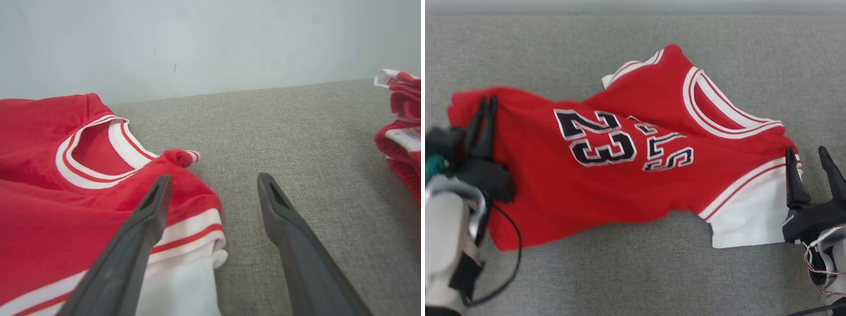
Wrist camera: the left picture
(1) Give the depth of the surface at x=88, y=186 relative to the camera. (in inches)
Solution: 6.8 inches
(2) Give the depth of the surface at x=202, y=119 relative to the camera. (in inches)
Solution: 9.3 inches
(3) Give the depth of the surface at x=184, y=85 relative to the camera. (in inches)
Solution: 18.0 inches
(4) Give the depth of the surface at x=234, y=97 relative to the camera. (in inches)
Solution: 11.1 inches
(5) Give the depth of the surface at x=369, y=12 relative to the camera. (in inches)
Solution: 13.8 inches
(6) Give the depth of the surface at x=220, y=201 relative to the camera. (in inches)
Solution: 5.5 inches
